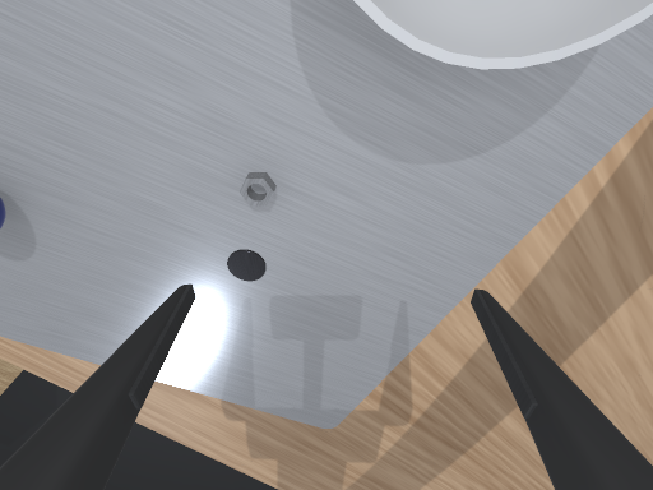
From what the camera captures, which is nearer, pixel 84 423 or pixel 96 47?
pixel 84 423

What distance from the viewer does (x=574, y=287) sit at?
21.7 centimetres

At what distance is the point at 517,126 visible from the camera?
16.2 cm

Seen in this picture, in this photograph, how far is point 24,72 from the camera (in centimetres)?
15.7

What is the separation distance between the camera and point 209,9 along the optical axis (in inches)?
5.53

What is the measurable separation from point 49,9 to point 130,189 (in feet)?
0.273

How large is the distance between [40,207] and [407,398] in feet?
0.993

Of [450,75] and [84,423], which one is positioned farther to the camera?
[450,75]

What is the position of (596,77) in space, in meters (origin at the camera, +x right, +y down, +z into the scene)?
(0.119, -0.074, 0.149)

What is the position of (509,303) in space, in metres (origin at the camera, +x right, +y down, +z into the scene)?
(0.123, 0.039, 0.227)

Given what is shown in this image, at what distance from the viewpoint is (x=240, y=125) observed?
16.7 cm

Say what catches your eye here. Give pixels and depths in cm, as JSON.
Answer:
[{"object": "coin", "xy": [246, 264], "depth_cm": 21.4}, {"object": "nut", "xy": [254, 195], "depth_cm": 18.4}]

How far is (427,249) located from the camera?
0.670ft

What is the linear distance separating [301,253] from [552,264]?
0.509 ft

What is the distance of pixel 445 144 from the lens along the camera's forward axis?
0.551 ft

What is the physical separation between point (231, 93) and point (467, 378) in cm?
26.8

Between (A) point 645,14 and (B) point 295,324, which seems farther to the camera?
(B) point 295,324

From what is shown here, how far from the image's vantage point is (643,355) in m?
0.251
